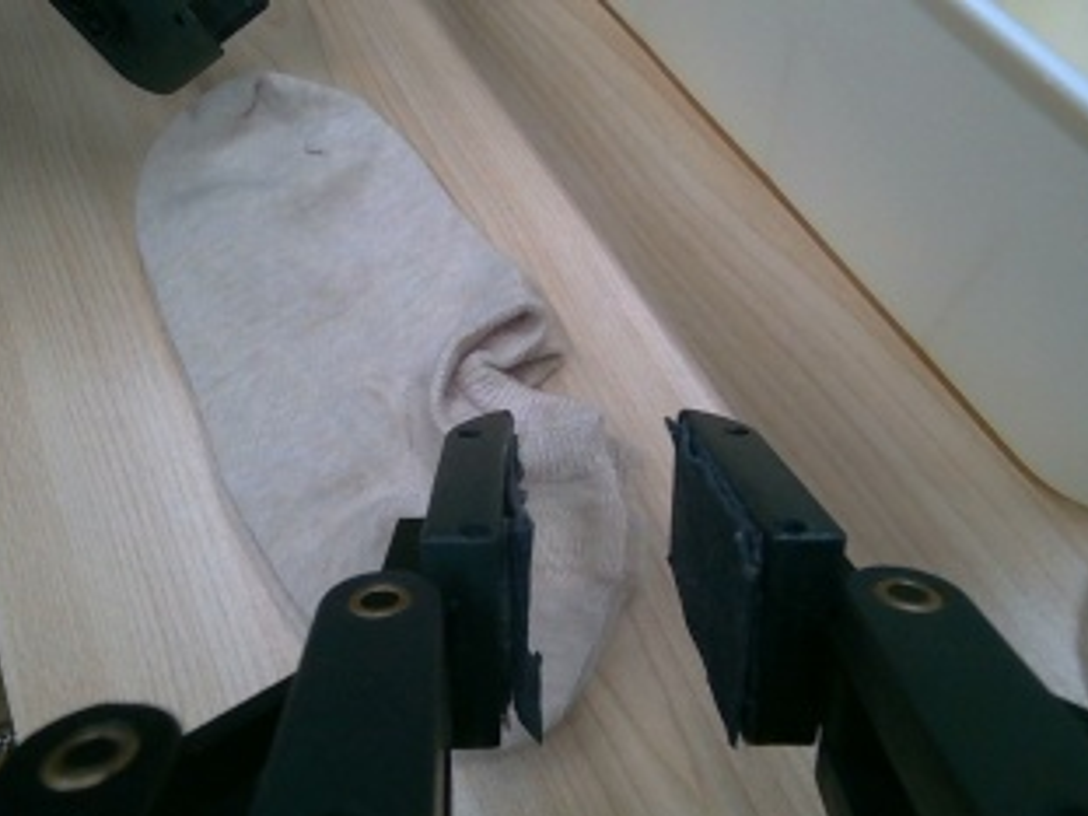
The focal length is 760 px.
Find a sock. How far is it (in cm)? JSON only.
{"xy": [365, 330], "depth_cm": 19.1}
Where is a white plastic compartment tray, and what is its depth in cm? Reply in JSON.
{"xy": [1012, 148], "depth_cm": 11.6}
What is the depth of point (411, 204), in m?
0.204
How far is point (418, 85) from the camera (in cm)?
22.2
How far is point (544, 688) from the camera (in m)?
0.151
